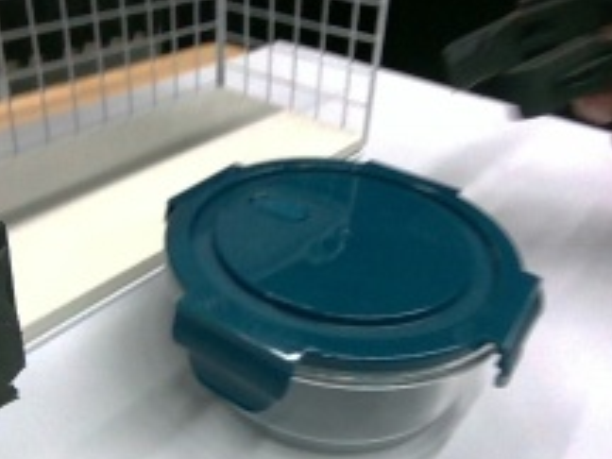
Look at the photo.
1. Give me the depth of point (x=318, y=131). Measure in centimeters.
Roughly 48.9 cm.
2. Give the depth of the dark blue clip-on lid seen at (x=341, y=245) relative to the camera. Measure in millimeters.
Roughly 256 mm.
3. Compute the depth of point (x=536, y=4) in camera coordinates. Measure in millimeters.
Roughly 332 mm.
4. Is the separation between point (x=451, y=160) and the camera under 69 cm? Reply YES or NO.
YES.
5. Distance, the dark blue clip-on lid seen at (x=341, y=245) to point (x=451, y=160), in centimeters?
Roughly 27.1 cm.
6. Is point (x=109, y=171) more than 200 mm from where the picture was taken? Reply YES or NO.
YES.
